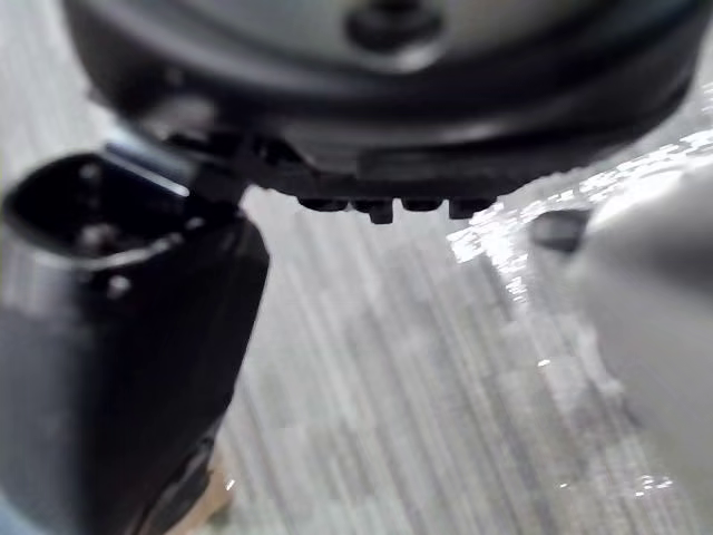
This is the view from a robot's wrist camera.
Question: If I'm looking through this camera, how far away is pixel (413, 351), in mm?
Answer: Somewhere near 633 mm.

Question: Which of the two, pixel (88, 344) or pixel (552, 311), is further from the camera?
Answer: Pixel (552, 311) is the farther one.

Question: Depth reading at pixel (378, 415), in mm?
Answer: Pixel (378, 415) sits about 652 mm away.

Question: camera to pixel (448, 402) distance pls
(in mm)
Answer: Its depth is about 619 mm.

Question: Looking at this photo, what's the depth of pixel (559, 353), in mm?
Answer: 576 mm.

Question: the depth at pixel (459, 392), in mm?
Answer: 614 mm.

